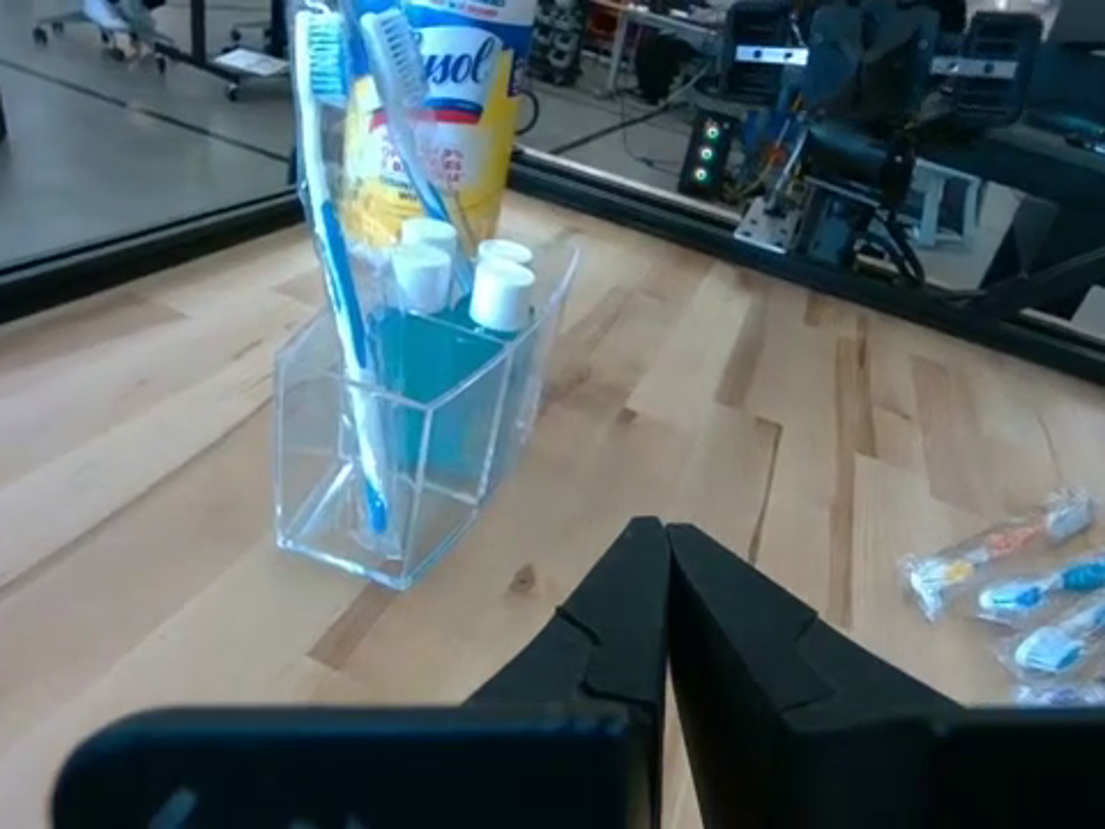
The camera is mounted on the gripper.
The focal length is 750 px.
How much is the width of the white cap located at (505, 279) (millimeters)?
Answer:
22 millimeters
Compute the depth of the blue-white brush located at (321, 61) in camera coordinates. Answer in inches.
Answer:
9.9 inches
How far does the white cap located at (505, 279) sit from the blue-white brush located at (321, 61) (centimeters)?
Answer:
9.6 centimeters
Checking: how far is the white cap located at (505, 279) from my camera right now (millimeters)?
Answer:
281 millimeters
